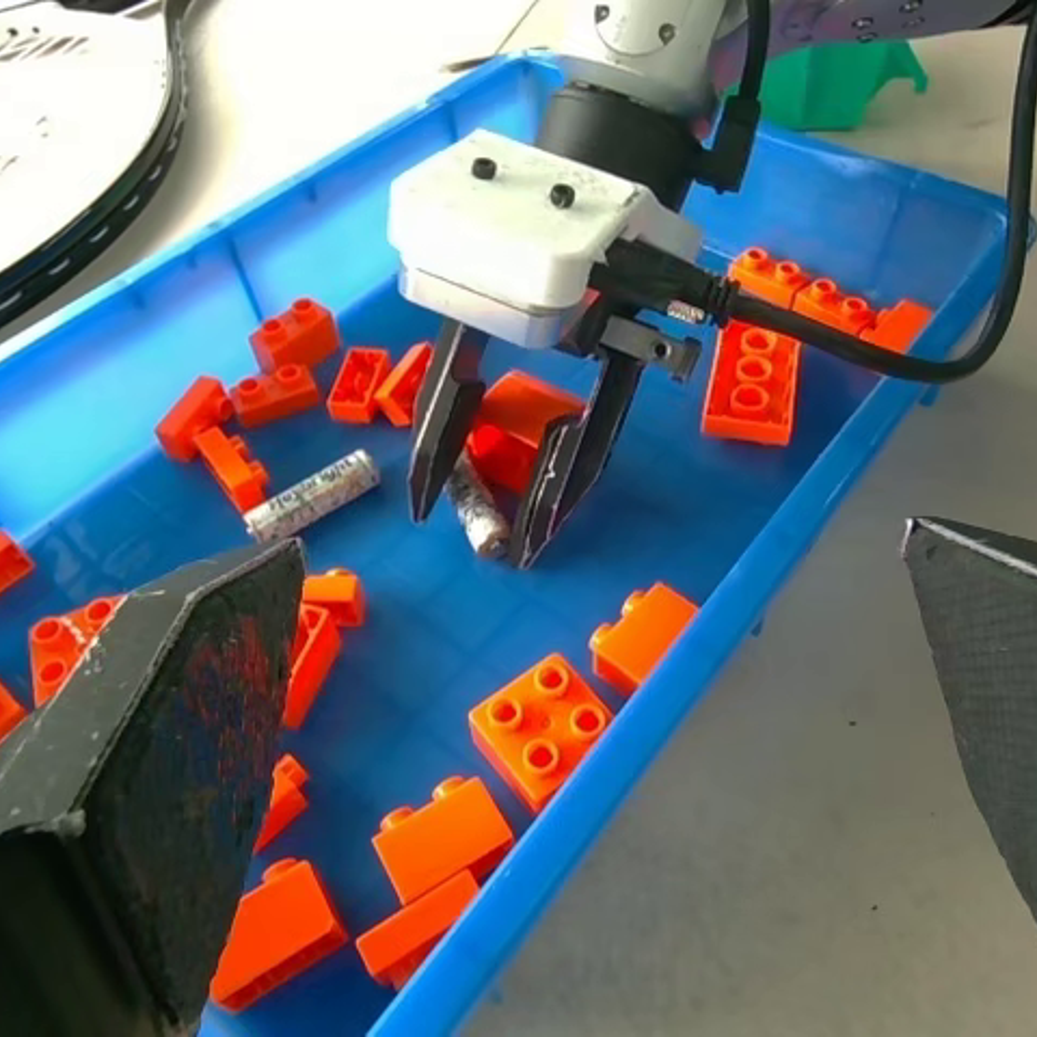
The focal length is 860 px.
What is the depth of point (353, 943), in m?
0.200
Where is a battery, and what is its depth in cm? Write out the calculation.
Pixel: (348, 476)
Edge pixels: (249, 535), (375, 463)
Span in pixels = sqrt((375 - 249)^2 + (535 - 463)^2) = 145 px
Real span ≈ 4.5 cm
Depth = focal length * real span / span in pixels = 860 * 4.5 / 145 = 26.7 cm
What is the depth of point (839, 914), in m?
0.204
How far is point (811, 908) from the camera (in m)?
0.205
